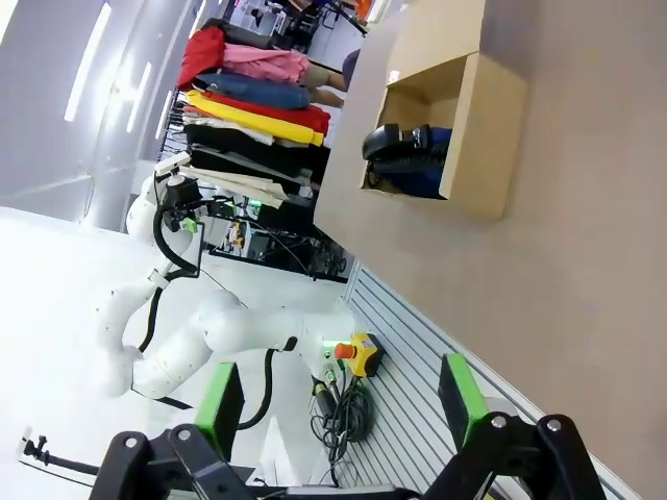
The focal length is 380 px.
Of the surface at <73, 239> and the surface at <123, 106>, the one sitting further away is the surface at <123, 106>.
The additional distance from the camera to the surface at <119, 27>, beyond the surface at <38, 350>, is one hundred thirty-six centimetres.
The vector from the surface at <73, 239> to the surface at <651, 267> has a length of one hundred ninety-eight centimetres.
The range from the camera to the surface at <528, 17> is thirty-eight centimetres.
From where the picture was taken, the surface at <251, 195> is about one hundred ninety-nine centimetres away.
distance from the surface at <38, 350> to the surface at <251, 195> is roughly one hundred forty-seven centimetres
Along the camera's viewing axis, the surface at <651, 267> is twenty-three centimetres out.
